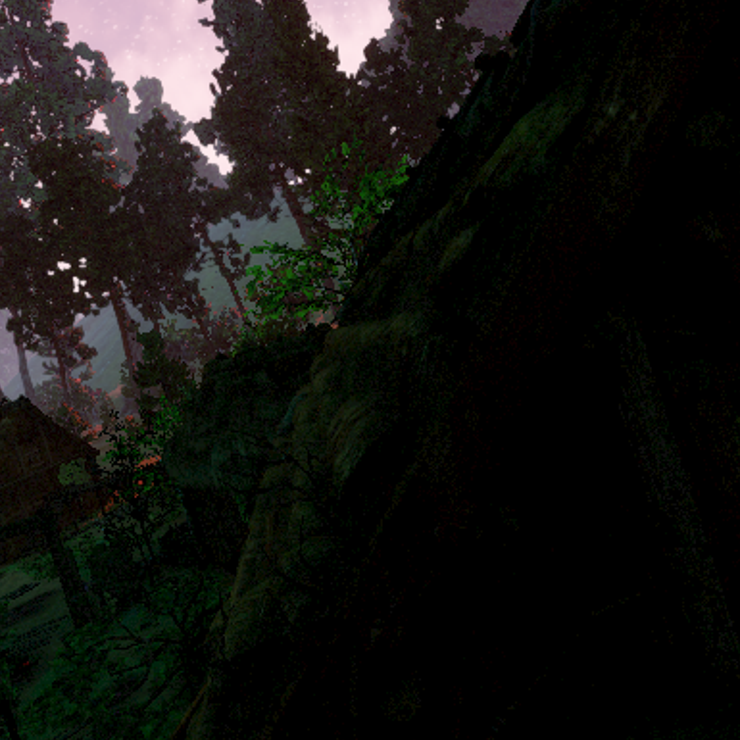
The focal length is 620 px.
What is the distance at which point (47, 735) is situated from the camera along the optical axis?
12.4 metres

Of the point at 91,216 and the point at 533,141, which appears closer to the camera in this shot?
the point at 533,141

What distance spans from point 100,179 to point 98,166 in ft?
13.8

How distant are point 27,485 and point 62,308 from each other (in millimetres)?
34679

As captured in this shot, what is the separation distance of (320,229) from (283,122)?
1410 cm

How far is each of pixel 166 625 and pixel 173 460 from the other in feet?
15.8

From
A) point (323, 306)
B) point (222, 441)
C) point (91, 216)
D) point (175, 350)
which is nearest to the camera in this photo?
point (222, 441)

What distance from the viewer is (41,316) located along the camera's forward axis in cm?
5689

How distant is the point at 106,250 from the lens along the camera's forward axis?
5404 cm

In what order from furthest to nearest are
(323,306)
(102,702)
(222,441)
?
(323,306) > (222,441) > (102,702)

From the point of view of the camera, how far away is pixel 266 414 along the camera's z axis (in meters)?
16.0

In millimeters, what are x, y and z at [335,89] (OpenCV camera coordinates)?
(-3393, -25922, 55238)

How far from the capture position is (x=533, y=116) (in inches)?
135

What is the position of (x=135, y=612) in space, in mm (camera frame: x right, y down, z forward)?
(-6980, 7077, 17730)

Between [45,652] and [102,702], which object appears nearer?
[102,702]

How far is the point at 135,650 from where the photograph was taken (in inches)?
599

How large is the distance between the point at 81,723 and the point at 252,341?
98.2ft

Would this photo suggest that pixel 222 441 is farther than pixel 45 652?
No

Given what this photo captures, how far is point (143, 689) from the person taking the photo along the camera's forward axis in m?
13.2

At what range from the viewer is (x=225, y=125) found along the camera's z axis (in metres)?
61.2

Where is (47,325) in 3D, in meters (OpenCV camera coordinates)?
(-31.80, -4.48, 56.60)

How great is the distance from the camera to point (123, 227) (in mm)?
56918

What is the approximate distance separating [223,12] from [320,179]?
80.7ft
